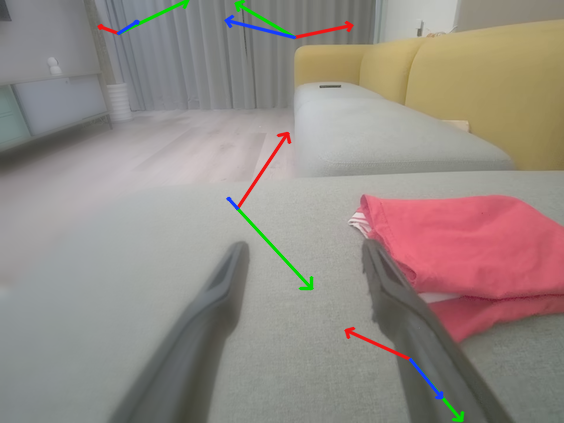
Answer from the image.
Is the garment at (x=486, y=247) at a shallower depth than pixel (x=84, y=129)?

Yes

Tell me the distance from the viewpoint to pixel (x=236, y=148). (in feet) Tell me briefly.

Approximately 6.9 feet.

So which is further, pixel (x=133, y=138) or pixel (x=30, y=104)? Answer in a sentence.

Pixel (x=133, y=138) is the farther one.

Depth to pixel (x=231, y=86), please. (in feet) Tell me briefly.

12.1 feet or so.

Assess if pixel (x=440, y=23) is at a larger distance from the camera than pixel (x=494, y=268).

Yes

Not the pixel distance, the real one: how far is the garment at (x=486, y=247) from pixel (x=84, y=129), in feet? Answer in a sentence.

I get 11.5 feet.

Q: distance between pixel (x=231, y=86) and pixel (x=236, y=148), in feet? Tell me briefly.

Looks like 6.5 feet.

